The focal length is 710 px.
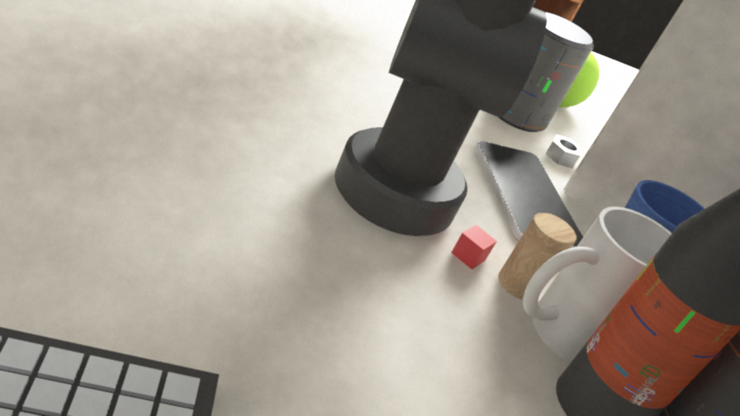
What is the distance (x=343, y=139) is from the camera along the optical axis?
0.627 m

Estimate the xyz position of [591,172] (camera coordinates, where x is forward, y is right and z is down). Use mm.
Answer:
(674, 210, -33)

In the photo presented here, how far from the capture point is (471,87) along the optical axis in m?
0.484

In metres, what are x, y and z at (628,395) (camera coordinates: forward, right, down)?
(0.423, 0.154, 0.112)

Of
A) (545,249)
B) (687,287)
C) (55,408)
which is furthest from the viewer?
(545,249)

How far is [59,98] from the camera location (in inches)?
20.79

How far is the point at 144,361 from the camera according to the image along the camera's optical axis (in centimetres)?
35.9

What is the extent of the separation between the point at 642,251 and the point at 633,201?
0.141 feet

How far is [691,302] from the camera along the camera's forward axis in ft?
1.260

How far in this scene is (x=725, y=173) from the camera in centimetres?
60.4

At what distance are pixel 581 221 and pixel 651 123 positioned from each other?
0.352 ft

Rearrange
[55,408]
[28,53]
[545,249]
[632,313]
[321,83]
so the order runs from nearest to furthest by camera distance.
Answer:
[55,408], [632,313], [545,249], [28,53], [321,83]

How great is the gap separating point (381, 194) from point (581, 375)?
187 mm

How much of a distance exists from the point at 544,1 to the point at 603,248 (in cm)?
164.6

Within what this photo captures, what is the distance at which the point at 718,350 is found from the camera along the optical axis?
40.3cm

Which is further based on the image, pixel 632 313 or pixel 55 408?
pixel 632 313

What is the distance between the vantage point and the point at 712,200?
617 mm

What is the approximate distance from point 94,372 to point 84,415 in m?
0.024

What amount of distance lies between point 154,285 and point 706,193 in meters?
0.467

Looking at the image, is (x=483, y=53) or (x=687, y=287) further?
(x=483, y=53)

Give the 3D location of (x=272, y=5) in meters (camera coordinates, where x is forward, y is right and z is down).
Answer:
(0.805, -0.110, -0.229)

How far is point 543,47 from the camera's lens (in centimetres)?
72.4

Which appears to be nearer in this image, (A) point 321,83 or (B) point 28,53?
(B) point 28,53
